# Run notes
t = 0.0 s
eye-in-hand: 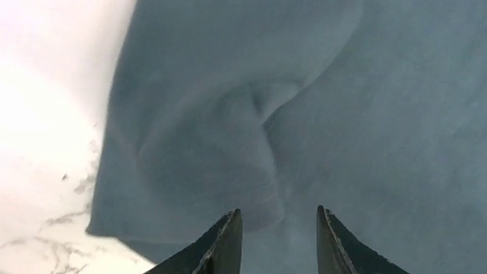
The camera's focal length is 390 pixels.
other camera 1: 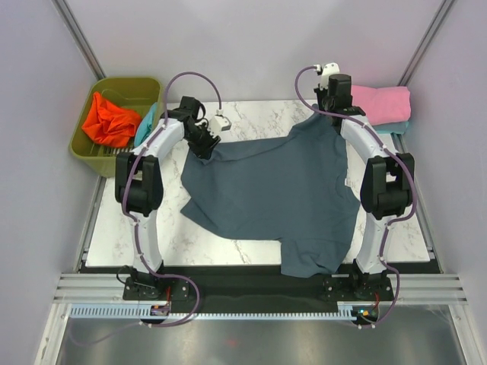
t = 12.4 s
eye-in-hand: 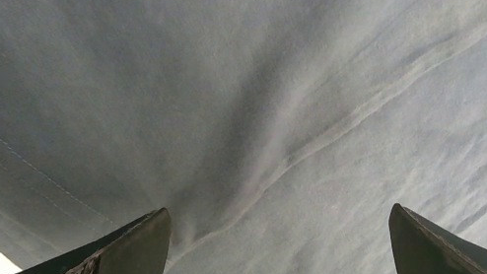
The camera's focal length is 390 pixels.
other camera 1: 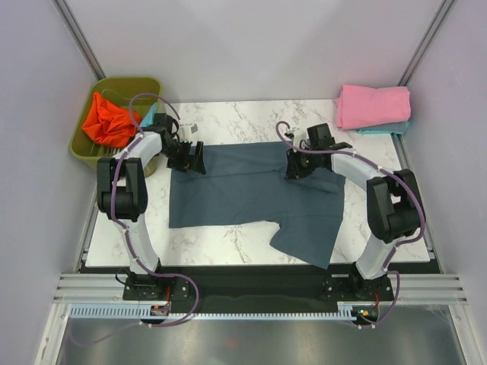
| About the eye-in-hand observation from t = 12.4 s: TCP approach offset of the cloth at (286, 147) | 4.1 cm |
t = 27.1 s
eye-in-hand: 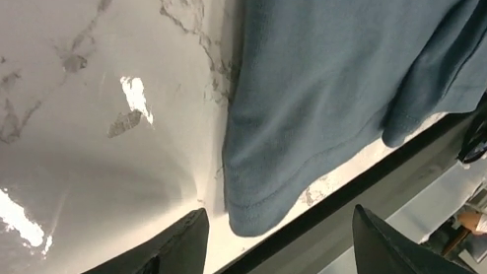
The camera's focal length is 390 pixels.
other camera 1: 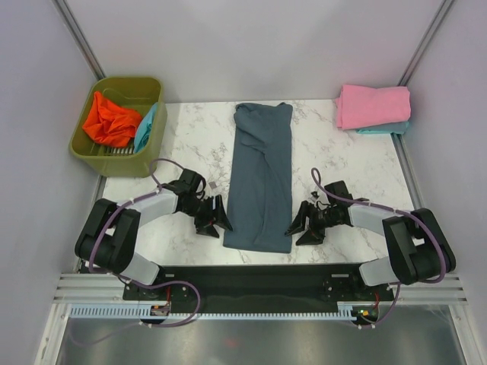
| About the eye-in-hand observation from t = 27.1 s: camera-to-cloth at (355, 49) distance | 14.9 cm |
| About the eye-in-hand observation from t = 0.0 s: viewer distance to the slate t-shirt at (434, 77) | 18.8 cm |
